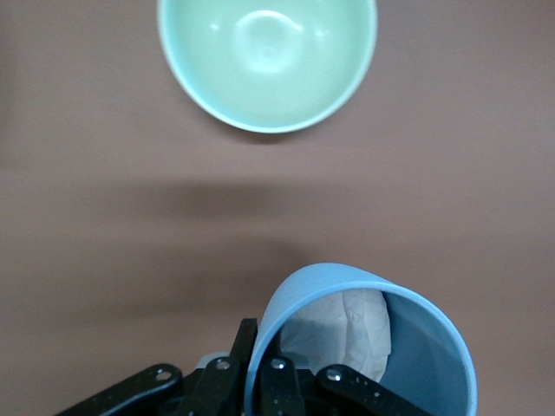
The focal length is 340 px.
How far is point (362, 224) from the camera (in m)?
0.298
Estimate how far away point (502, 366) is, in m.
0.345
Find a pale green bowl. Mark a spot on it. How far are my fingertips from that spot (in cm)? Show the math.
Where the fingertips would meet: pixel (259, 338), depth ~ 16.4 cm
Pale green bowl: pixel (270, 65), depth ~ 25.5 cm
Forward = object depth - fingertip depth = 25.5 - 16.4 = 9.1 cm
Right of the fingertips ~ 0.3 cm
Down from the fingertips ~ -17.4 cm
Straight-line distance = sqrt(forward**2 + right**2 + down**2) = sqrt(9.1**2 + 0.3**2 + (-17.4)**2) = 19.6 cm
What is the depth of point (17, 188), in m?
0.259
